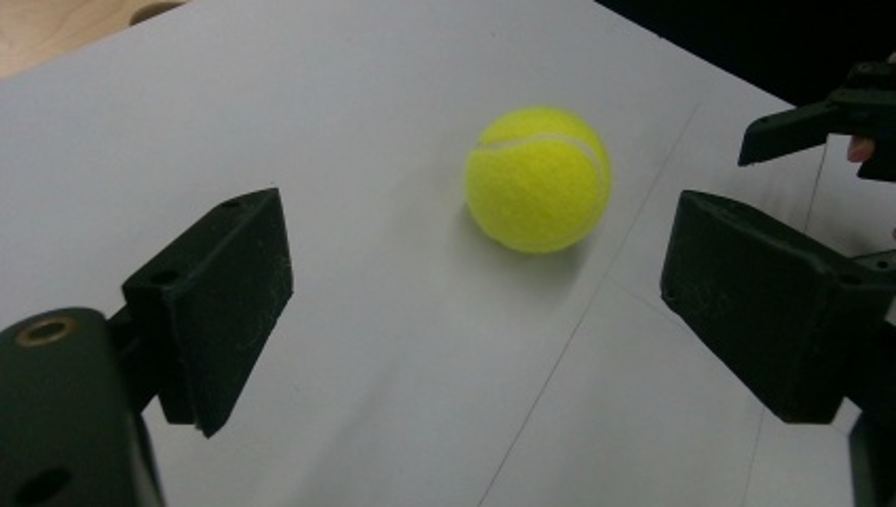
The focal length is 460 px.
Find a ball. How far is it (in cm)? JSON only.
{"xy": [539, 178], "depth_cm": 18.5}
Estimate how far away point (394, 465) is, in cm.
17.0
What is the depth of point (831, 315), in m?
0.06
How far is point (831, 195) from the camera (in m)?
0.31
